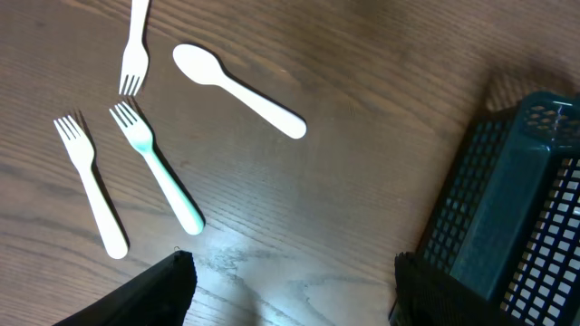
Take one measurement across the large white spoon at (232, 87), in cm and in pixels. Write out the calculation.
Actual span ~ 16.4 cm
Opposite edges: (175, 49), (303, 134)
Span in pixels = sqrt((303 - 175)**2 + (134 - 49)**2) = 154 px
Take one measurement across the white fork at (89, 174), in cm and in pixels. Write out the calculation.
Actual span ~ 16.4 cm
Opposite edges: (66, 117), (123, 256)
Span in pixels = sqrt((123 - 66)**2 + (256 - 117)**2) = 150 px
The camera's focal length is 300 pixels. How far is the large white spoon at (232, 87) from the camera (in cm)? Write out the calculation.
Distance from the camera = focal length * actual span / span in pixels = 300 * 16.4 / 154 = 31.9 cm
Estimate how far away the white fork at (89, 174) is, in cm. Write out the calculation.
Distance from the camera = focal length * actual span / span in pixels = 300 * 16.4 / 150 = 32.8 cm
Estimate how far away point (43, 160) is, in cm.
31.9
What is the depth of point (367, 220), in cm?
33.4
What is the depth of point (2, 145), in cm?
31.7
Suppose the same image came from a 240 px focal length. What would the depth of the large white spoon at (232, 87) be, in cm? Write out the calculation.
Distance from the camera = focal length * actual span / span in pixels = 240 * 16.4 / 154 = 25.6 cm
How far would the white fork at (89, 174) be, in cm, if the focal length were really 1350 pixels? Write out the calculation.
Distance from the camera = focal length * actual span / span in pixels = 1350 * 16.4 / 150 = 147.6 cm
